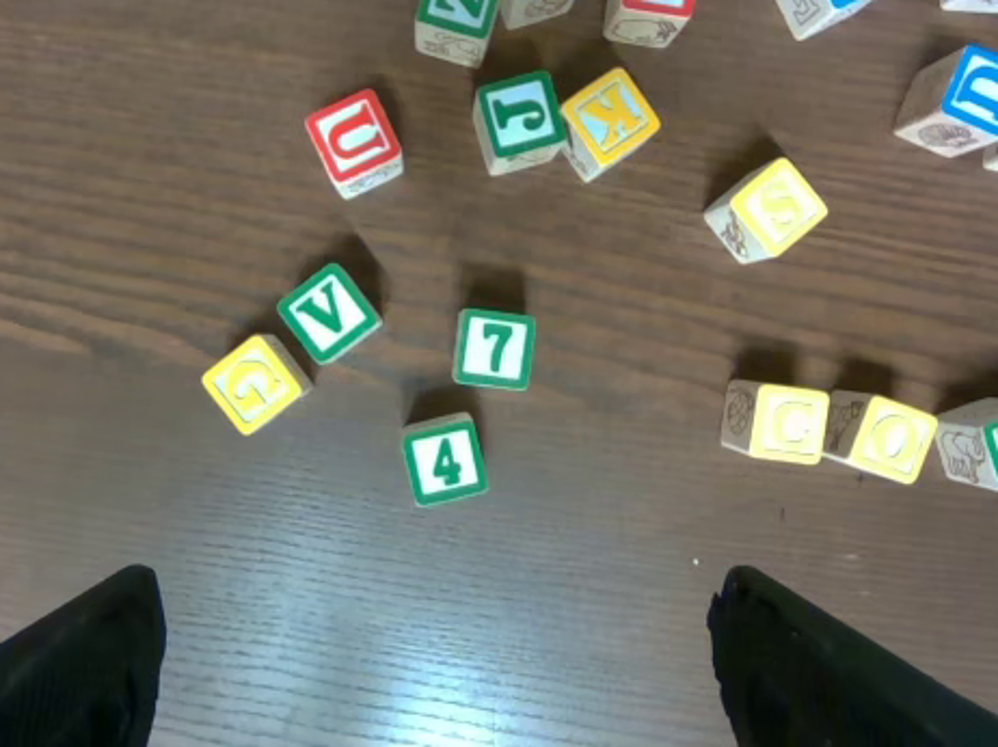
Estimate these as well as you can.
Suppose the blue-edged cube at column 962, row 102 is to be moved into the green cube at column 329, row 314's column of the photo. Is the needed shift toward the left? Yes
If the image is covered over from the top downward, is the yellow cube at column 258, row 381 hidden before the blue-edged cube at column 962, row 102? No
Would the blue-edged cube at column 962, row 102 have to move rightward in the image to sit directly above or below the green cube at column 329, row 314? No
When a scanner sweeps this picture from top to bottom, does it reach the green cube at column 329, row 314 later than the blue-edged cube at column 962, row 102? Yes
